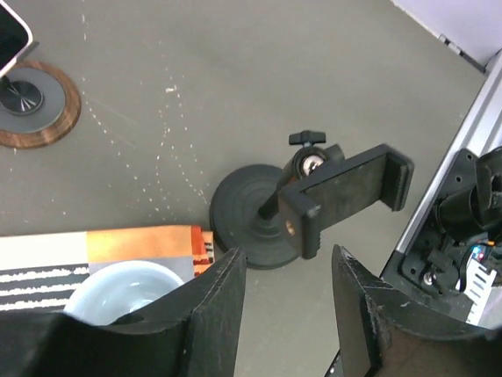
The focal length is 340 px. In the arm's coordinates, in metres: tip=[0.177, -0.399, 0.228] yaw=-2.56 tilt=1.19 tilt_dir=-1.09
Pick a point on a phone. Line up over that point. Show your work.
Phone: pixel (16, 37)
Where the gripper would land: (237, 292)
Gap right in the image ≈ -0.193 m
Gap up in the image ≈ 0.185 m
Image right, in the arm's axes = (cos(yaw), sin(yaw)) = (cos(-2.56), sin(-2.56)) = (-0.836, -0.549)
Image up, in the arm's axes = (-sin(yaw), cos(yaw)) = (0.549, -0.836)
Move = gap right * image right + gap up * image up = -0.193 * (-0.836, -0.549) + 0.185 * (0.549, -0.836) = (0.263, -0.049) m
New position = tip + move = (0.177, -0.399) + (0.263, -0.049) = (0.440, -0.448) m
Length of the move = sqrt(0.263^2 + (-0.049)^2) = 0.268 m
Already lined up (within 0.02 m)? 0.268 >= 0.02, so no
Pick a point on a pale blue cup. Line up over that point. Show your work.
Pale blue cup: pixel (125, 286)
Where the gripper would land: (237, 292)
Gap right in the image ≈ -0.092 m
Gap up in the image ≈ -0.003 m
Image right, in the arm's axes = (cos(yaw), sin(yaw)) = (cos(-2.56), sin(-2.56)) = (-0.836, -0.549)
Image up, in the arm's axes = (-sin(yaw), cos(yaw)) = (0.549, -0.836)
Move = gap right * image right + gap up * image up = -0.092 * (-0.836, -0.549) + (-0.003) * (0.549, -0.836) = (0.075, 0.053) m
New position = tip + move = (0.177, -0.399) + (0.075, 0.053) = (0.252, -0.346) m
Length of the move = sqrt(0.075^2 + 0.053^2) = 0.092 m
Already lined up (within 0.02 m)? 0.092 >= 0.02, so no
